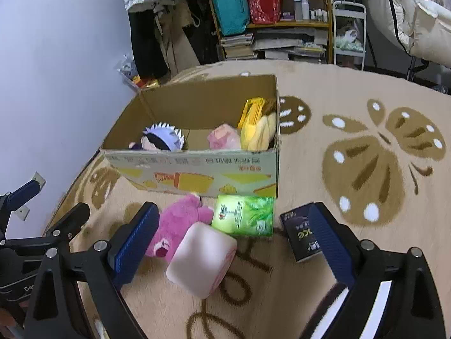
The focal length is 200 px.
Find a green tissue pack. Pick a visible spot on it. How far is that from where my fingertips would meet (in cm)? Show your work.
Where the fingertips would meet: pixel (235, 203), depth ≈ 12.9 cm
Green tissue pack: pixel (244, 215), depth ≈ 22.6 cm
Forward = object depth − fingertip depth = 22.6 − 12.9 = 9.7 cm
Right of the fingertips ≈ 1.2 cm
Down from the fingertips ≈ 4.3 cm
Distance = √(forward² + right² + down²) = √(9.7² + 1.2² + 4.3²) = 10.7 cm
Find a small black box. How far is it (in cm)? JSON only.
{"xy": [299, 236], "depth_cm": 20.2}
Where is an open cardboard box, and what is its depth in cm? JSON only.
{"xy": [190, 174], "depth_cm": 23.6}
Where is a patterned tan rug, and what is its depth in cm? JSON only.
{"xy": [347, 91], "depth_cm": 39.7}
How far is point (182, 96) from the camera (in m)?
0.323
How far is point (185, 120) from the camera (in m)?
0.365
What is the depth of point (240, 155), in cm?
19.2
